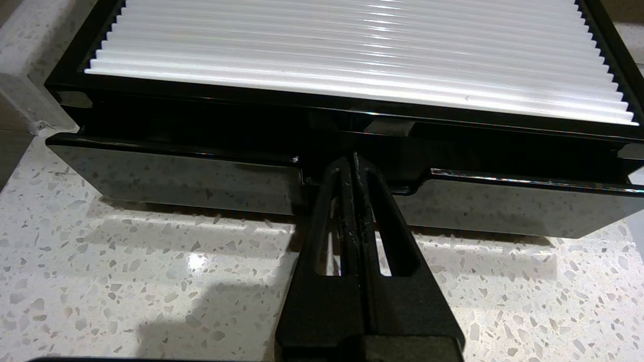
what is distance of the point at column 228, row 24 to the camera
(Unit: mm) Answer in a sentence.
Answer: The estimated depth of the point at column 228, row 24 from the camera is 133 millimeters.
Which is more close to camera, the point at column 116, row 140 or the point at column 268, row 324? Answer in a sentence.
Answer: Measured from the camera, the closer of the point at column 116, row 140 and the point at column 268, row 324 is the point at column 116, row 140.
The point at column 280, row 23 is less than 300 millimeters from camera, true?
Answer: yes
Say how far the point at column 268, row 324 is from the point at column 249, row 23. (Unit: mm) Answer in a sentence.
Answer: distance from the point at column 268, row 324 to the point at column 249, row 23 is roughly 120 millimeters
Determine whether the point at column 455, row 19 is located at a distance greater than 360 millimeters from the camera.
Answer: no
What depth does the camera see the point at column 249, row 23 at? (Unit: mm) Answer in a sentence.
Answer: The range from the camera to the point at column 249, row 23 is 134 millimeters.
